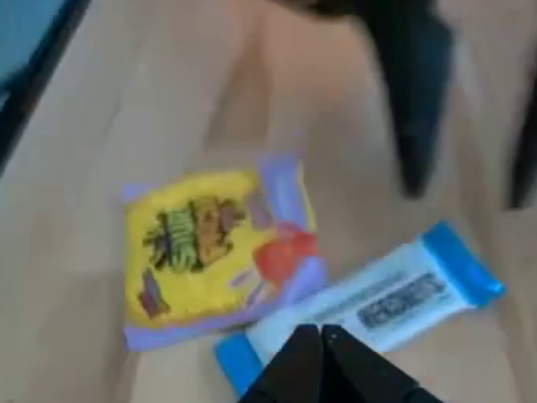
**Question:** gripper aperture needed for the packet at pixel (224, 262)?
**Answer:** Roughly 7.4 centimetres.

